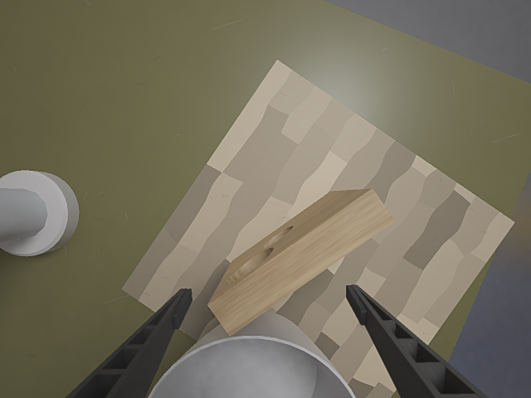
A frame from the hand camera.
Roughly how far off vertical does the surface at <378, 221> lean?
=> around 90 deg
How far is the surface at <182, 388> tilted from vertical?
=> around 14 deg
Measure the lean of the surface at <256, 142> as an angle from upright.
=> around 90 deg
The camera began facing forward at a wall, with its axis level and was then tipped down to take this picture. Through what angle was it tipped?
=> around 89 deg
